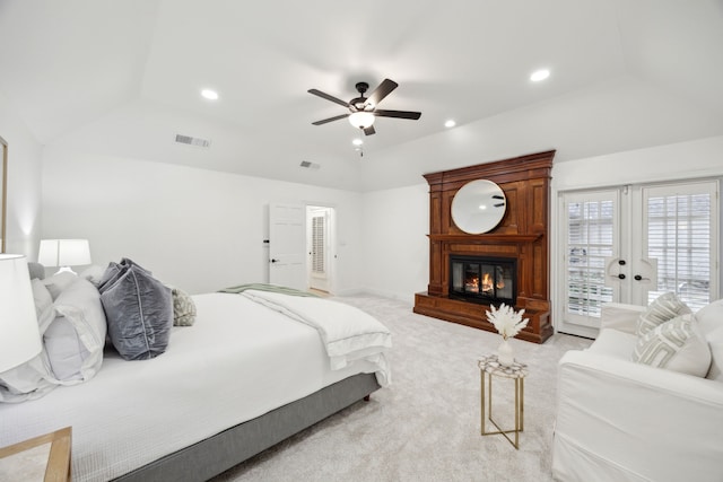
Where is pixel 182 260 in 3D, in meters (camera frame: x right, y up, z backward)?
(-2.77, -0.30, -4.54)

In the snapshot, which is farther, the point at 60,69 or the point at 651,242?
the point at 651,242

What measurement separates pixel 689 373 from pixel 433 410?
1470 mm

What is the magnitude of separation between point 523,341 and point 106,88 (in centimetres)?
532

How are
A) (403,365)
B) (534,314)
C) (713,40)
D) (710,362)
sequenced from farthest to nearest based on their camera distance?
(534,314)
(403,365)
(713,40)
(710,362)

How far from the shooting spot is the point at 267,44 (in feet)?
7.91

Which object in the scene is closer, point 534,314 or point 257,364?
point 257,364

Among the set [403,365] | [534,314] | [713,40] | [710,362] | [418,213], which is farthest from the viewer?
[418,213]

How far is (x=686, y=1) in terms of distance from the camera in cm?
170

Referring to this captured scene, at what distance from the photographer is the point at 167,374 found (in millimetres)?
1392

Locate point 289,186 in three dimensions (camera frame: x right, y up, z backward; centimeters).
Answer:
(-141, 107, -579)

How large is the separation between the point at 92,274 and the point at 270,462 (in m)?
1.88

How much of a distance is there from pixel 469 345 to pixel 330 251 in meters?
4.06

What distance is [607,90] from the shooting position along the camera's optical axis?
3.00 metres

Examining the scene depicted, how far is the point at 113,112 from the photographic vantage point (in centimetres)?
340

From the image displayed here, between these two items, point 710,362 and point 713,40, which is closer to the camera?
point 710,362

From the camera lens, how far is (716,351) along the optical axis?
141 centimetres

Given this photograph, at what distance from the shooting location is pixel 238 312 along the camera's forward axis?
2.39 meters

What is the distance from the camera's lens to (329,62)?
2.62 metres

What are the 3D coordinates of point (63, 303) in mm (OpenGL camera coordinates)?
(-1352, -282, -1336)

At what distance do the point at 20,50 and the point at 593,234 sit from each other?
18.6ft

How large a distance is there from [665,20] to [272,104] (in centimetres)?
340

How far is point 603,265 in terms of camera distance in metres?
3.82
